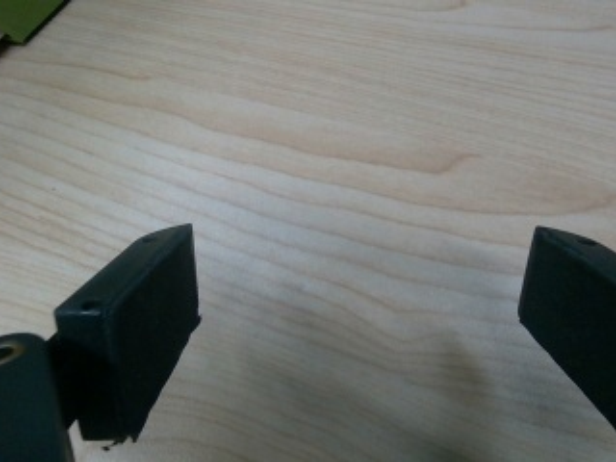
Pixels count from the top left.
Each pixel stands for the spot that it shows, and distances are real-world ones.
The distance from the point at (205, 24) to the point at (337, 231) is 128 millimeters.
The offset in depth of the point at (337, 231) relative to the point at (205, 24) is -60 millimeters.
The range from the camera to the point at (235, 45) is 187 millimeters.
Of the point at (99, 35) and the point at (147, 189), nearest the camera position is the point at (147, 189).
